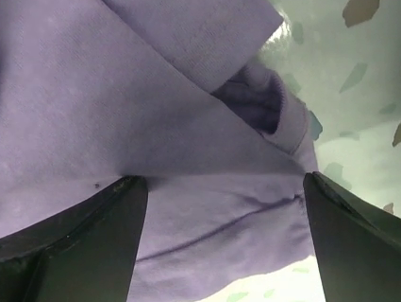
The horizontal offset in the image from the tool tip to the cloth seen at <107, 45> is 3.7 cm left.
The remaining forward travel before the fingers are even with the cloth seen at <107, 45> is 1.5 cm.
